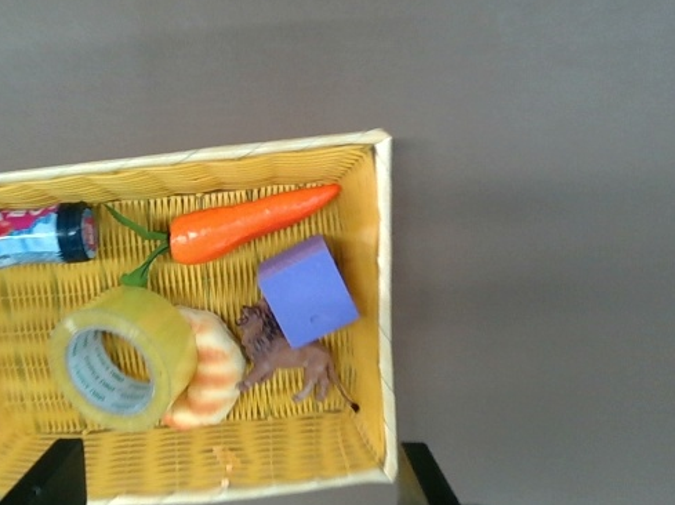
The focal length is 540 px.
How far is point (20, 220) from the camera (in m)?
0.41
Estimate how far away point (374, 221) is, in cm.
40.5
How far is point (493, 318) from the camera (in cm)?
48.7
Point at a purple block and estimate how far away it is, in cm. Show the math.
Pixel: (301, 284)
Opposite edges: (287, 252), (325, 334)
Apparent span = √((325 − 287)² + (334 − 252)²) = 90 px
Physical span ≈ 7.2 cm
Depth = focal length × physical span / apparent span = 540 × 7.2 / 90 = 43.2 cm
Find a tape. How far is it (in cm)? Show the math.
Pixel: (118, 402)
Opposite edges: (75, 406), (173, 307)
Apparent span = √((173 − 75)² + (406 − 307)²) = 139 px
Physical span ≈ 11.9 cm
Depth = focal length × physical span / apparent span = 540 × 11.9 / 139 = 46.2 cm
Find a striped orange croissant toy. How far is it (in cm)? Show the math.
Pixel: (210, 396)
Opposite edges: (199, 425), (214, 314)
Apparent span = √((214 − 199)² + (425 − 314)²) = 112 px
Physical span ≈ 10.0 cm
Depth = focal length × physical span / apparent span = 540 × 10.0 / 112 = 48.2 cm
